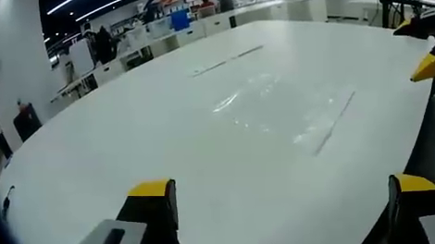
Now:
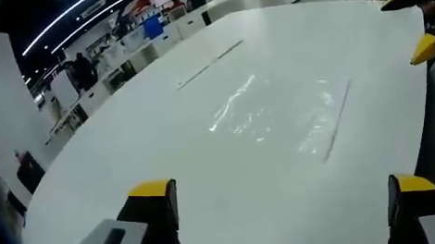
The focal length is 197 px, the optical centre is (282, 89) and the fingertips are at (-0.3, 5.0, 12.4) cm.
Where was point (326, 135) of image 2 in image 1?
[322, 133]
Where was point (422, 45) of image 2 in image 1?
[423, 64]
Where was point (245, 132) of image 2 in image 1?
[249, 124]
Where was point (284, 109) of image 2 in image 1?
[289, 108]
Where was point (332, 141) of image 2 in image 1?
[326, 138]
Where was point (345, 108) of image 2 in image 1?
[345, 113]
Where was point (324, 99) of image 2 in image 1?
[328, 103]
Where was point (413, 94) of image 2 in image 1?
[411, 109]
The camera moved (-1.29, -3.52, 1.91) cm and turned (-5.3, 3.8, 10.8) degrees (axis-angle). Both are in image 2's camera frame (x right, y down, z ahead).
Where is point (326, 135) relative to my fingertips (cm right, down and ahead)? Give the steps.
In image 1: (322, 133)
Lens distortion: small
Without the rotation = (322, 133) rotated by (5.3, -3.8, -10.8) degrees = (314, 107)
Shift in y = 107 - 135 = -28 px
Pixels from centre = 107 - 89 = 18 px
Depth = (focal length * move down - pixels from centre * move ahead) / shift = (197 * (-3.52) - 18 * 1.91) / (-28) = (-693.44 - 34.38) / (-28) = -727.82 / (-28) = 26.0 cm
Right of the camera: about 6.1 cm
Down from the camera: about 6.3 cm
From the fingertips = (right, down, depth) - fingertips = (6.1, 6.3, 26.0) - (-0.3, 5.0, 12.4) = (6.4, 1.3, 13.6) cm
Would closing now pinch that exact spot? no
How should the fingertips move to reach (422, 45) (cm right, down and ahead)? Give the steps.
In image 1: (423, 64)
Lens distortion: too large to triangulate
Depth by eye: about 20.6 cm
Right of the camera: about 18.4 cm
Down from the camera: about -5.8 cm
From the fingertips = (right, down, depth) - fingertips = (18.4, -5.8, 20.6) - (-0.3, 5.0, 12.4) = (18.7, -10.8, 8.2) cm
Would closing now pinch that exact spot? no
